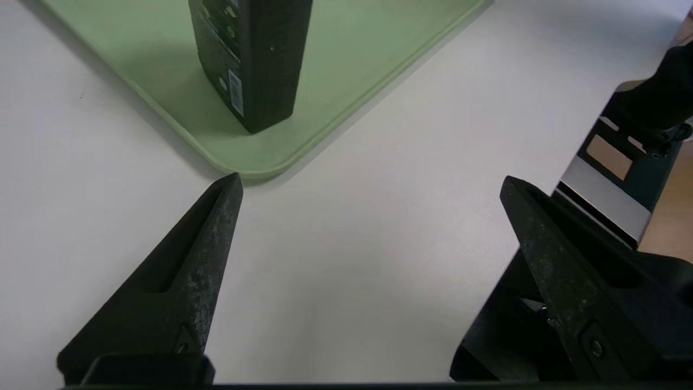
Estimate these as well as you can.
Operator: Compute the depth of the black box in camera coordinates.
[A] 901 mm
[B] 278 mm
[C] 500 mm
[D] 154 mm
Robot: D
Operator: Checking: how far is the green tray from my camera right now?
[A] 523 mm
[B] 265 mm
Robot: B
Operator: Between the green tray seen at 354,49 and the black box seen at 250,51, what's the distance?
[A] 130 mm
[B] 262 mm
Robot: A
